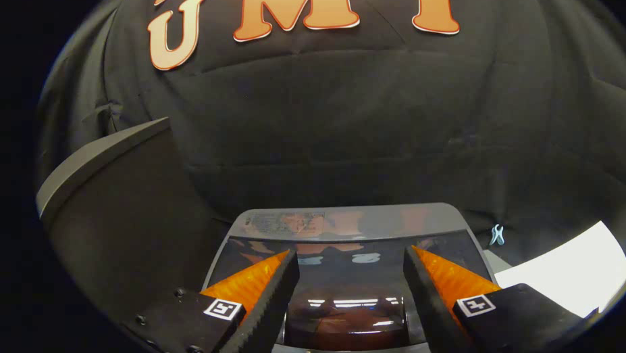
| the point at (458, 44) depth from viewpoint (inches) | 17.1 |
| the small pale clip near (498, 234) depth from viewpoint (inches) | 35.8 |
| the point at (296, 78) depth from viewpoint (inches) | 22.0 |
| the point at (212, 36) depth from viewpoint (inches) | 19.1 |
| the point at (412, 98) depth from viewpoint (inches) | 22.1 |
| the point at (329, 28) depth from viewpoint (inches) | 18.2 |
